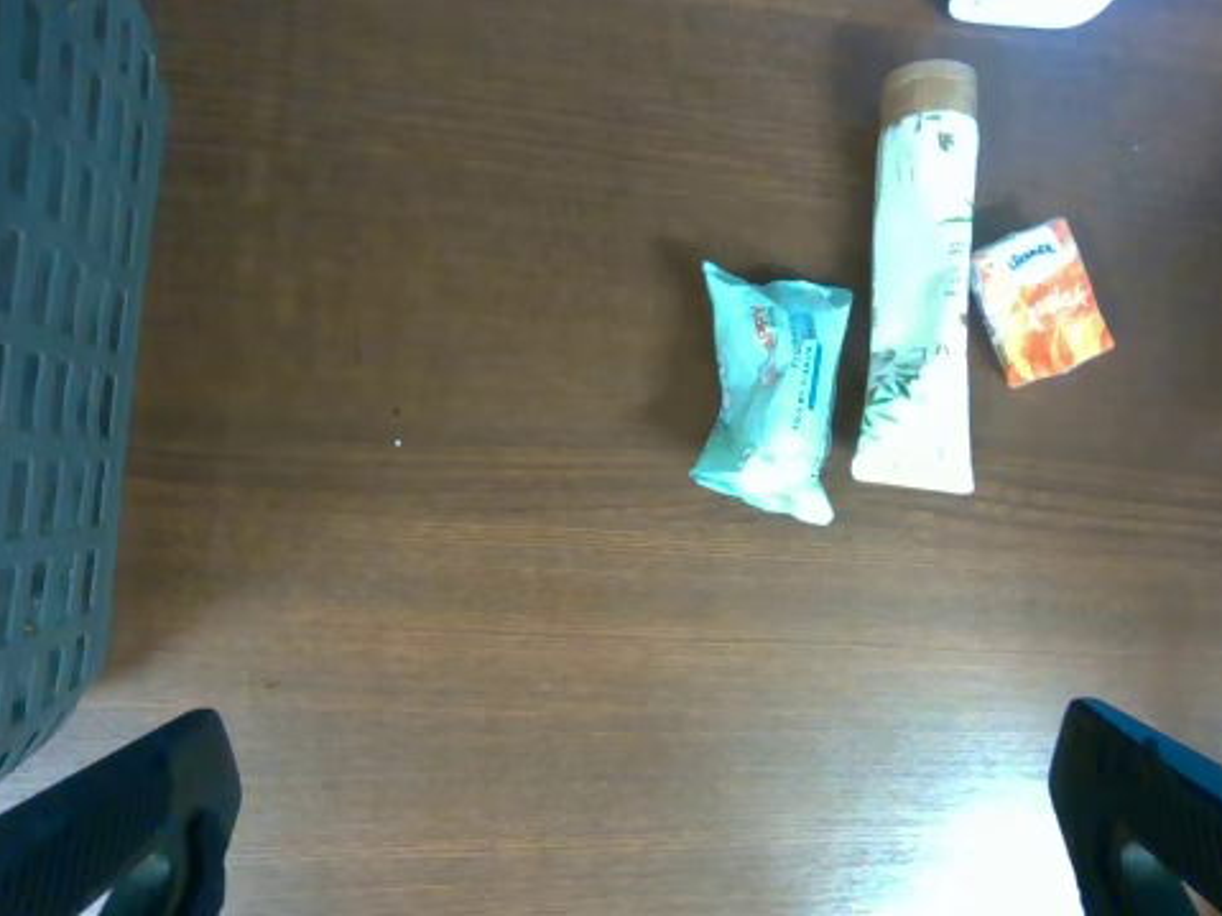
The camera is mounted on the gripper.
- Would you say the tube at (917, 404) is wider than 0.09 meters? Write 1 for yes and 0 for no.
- 0
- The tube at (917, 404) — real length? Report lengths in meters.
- Approximately 0.221 meters
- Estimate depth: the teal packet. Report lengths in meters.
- Approximately 0.399 meters
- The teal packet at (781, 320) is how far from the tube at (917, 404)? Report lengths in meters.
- Approximately 0.077 meters
